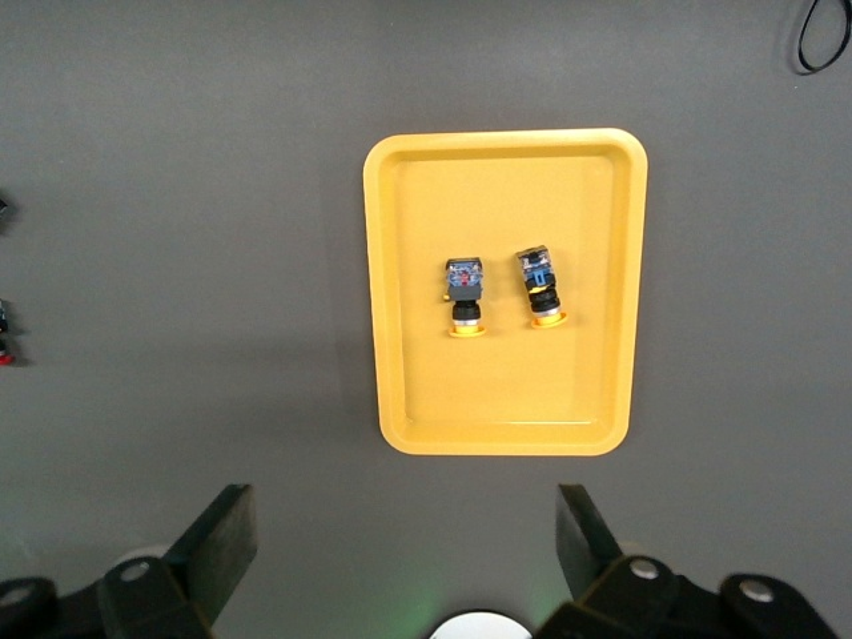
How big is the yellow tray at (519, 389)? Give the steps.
Actual size ≈ 33.6 cm
Edges: (505, 132), (505, 454)
Size in pixels = 454 − 132 = 322 px
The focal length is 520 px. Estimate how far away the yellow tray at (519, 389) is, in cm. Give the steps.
Distance = focal length × actual size ÷ size in pixels = 520 × 33.6 ÷ 322 = 54.3 cm
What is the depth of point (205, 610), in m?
0.120
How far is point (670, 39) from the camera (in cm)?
46.6
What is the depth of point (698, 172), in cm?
49.5
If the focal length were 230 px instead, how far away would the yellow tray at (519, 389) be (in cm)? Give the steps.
Distance = focal length × actual size ÷ size in pixels = 230 × 33.6 ÷ 322 = 24.0 cm
